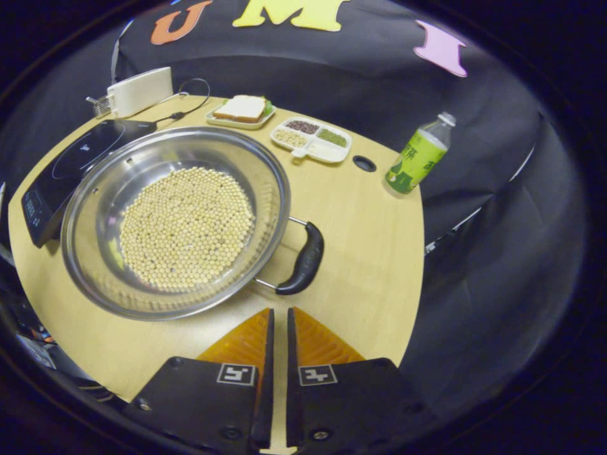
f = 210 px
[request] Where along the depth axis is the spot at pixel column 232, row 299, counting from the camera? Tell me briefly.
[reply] Close to 19.6 centimeters.
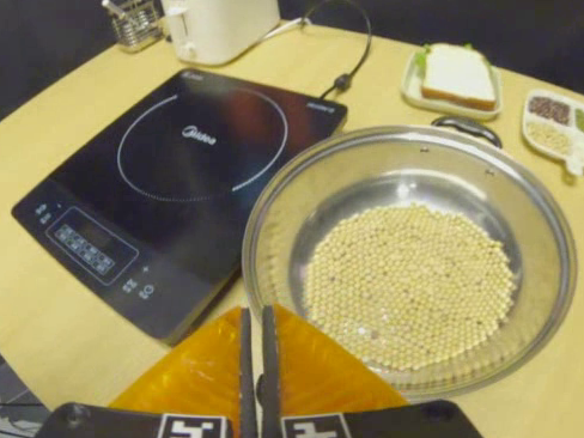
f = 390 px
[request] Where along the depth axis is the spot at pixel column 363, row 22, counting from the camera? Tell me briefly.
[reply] Close to 69.8 centimeters.
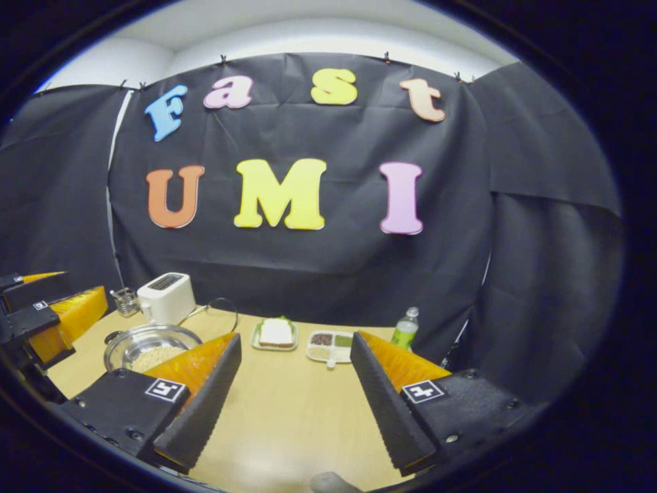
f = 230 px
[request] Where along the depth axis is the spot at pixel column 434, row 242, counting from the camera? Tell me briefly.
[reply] Close to 82.8 centimeters.
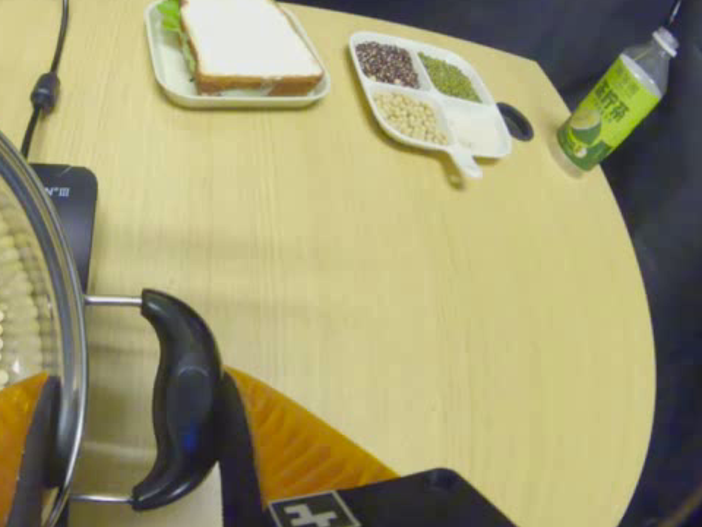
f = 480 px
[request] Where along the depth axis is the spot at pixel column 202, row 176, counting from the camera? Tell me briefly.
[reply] Close to 31.2 centimeters.
